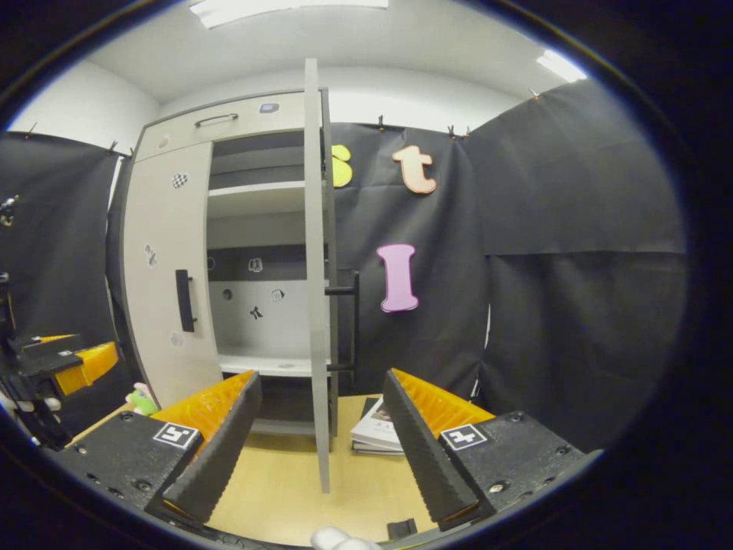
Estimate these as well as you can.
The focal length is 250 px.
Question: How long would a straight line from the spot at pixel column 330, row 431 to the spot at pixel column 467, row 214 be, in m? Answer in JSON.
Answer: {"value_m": 1.141}

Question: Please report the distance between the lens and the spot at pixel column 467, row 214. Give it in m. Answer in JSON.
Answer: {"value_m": 1.099}

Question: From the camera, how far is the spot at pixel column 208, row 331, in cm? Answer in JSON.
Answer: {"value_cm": 42.7}

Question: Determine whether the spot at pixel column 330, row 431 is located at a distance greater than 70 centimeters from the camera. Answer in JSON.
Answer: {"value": false}

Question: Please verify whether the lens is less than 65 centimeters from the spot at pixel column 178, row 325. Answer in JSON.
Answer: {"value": true}

